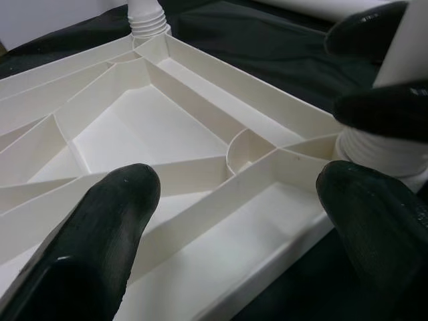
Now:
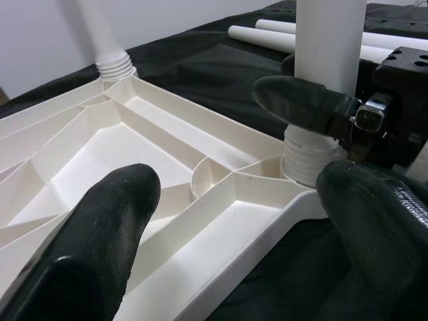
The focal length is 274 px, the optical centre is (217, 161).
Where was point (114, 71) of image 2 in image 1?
[147, 27]
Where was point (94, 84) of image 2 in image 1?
[125, 40]
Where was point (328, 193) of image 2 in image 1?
on the gripper
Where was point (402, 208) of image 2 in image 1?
on the gripper
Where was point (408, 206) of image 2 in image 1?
on the gripper
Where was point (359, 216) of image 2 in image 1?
on the gripper
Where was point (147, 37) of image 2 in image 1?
out of view
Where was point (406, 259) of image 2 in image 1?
on the gripper
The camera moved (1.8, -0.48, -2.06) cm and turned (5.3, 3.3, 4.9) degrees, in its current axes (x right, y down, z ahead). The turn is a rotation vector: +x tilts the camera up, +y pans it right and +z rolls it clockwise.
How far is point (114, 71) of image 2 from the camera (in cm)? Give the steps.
Same point in image 1: (147, 27)
Lens distortion: small
Corrected for the turn = (147, 27) rotated by (-5.3, -3.3, -4.9) degrees = (123, 62)
Shift in x = 123 - 114 = 9 px, too small to triangulate
Depth by eye ≈ 34.3 cm
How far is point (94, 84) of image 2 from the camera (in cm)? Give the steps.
Same point in image 1: (125, 40)
Lens distortion: small
Corrected for the turn = (125, 40) rotated by (-5.3, -3.3, -4.9) degrees = (102, 76)
Shift in x = 102 - 94 = 8 px, too small to triangulate
Depth by eye ≈ 34.9 cm
